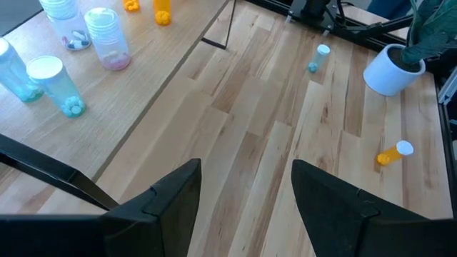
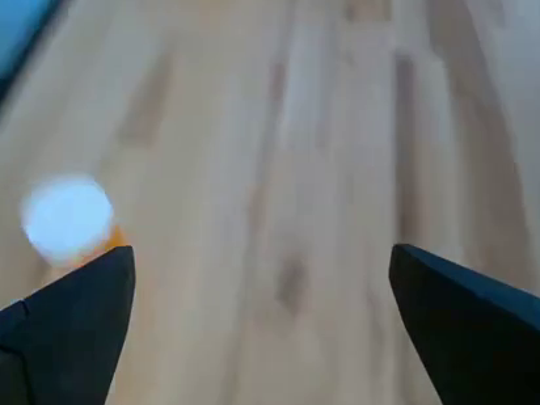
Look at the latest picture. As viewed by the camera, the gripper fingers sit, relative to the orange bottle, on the right.
